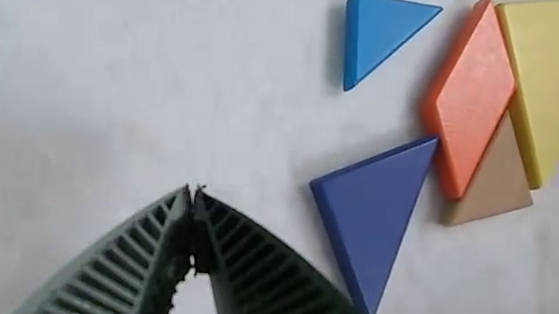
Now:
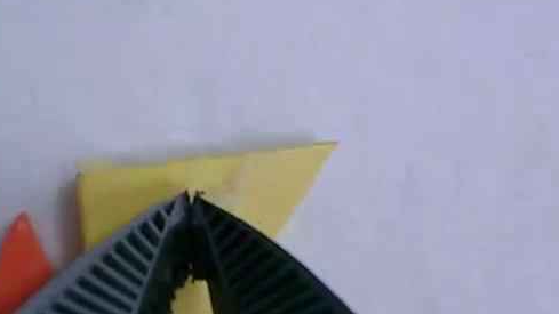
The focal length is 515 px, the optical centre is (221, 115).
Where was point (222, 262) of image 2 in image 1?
on the gripper
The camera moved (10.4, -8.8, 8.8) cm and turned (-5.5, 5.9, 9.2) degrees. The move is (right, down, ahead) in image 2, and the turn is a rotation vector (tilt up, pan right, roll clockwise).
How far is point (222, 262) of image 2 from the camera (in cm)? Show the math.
In image 1: it moves with the camera, so can't triangulate
Depth: about 10.2 cm
